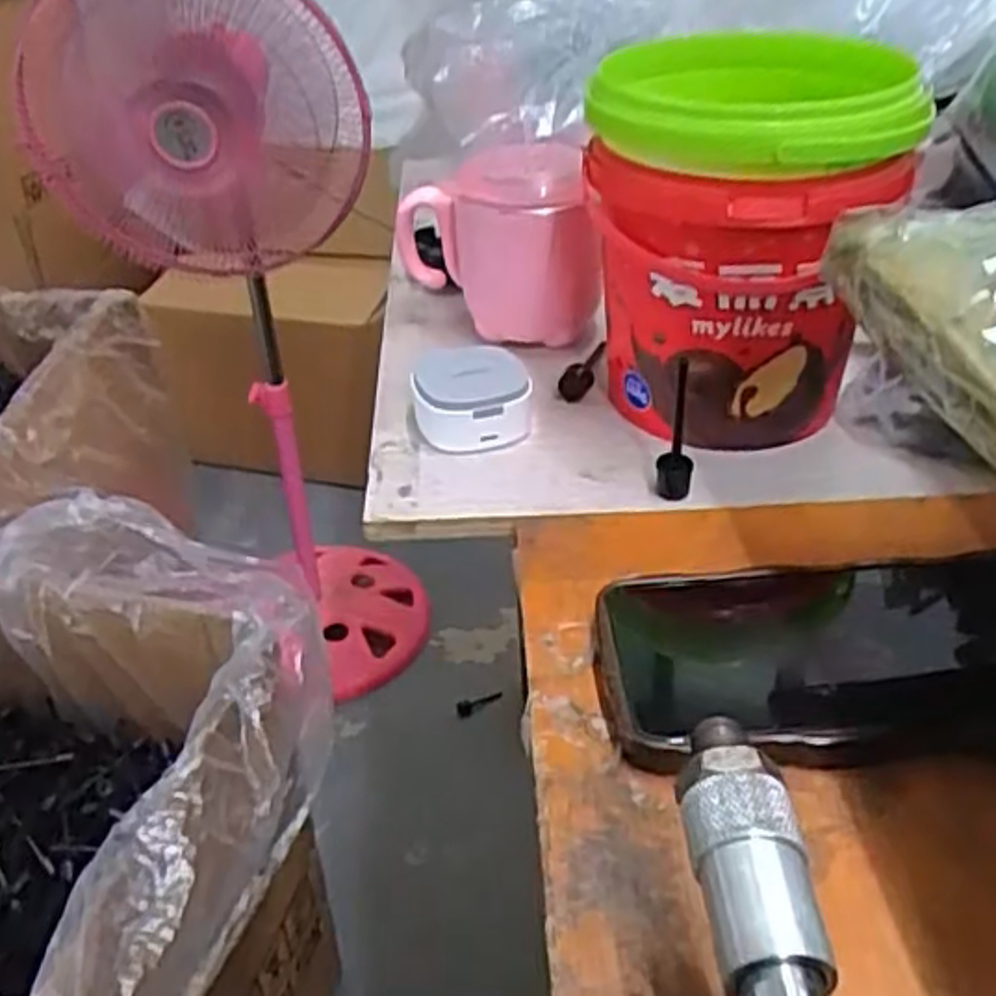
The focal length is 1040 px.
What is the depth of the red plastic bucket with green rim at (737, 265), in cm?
46.2
